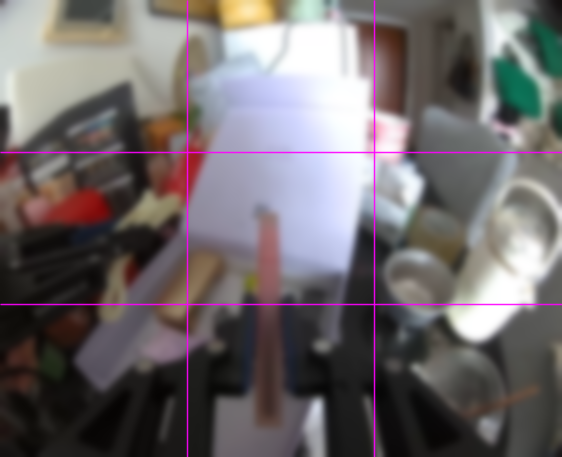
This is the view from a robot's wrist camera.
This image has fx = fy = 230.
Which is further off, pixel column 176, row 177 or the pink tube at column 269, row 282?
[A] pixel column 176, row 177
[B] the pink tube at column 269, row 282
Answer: [A]
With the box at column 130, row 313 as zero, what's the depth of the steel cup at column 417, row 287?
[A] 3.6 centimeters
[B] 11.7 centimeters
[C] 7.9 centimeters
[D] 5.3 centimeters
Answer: [D]
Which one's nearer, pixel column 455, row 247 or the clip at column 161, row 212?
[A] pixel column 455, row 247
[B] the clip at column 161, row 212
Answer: [B]
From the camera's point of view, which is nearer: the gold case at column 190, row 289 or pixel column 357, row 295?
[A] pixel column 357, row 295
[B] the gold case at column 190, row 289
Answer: [B]
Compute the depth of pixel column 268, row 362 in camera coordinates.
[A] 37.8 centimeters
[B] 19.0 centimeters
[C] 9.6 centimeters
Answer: [C]
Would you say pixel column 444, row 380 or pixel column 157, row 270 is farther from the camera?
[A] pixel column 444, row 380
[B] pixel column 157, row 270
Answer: [B]
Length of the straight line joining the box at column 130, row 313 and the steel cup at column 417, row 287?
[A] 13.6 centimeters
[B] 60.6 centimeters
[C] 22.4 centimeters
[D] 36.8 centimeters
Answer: [D]
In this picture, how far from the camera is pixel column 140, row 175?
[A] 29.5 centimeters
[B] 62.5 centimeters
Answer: [A]
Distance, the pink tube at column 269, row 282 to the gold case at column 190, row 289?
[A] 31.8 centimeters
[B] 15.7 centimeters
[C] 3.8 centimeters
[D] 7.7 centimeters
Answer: [B]
